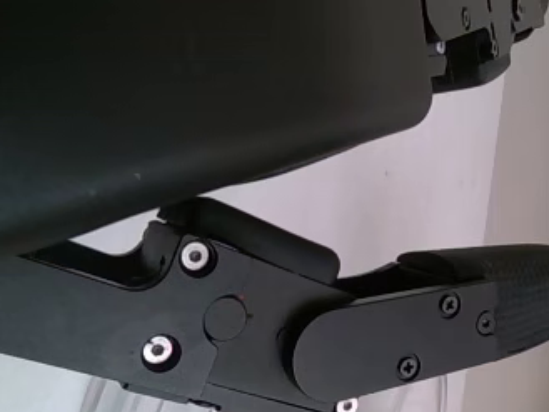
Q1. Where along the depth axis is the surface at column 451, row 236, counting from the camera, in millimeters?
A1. 481 millimeters

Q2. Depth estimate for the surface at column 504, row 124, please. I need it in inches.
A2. 21.6 inches

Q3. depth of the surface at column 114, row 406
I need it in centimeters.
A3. 19.8 centimeters

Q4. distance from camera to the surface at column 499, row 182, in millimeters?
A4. 554 millimeters

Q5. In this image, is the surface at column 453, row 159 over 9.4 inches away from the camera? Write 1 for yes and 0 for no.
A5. 1

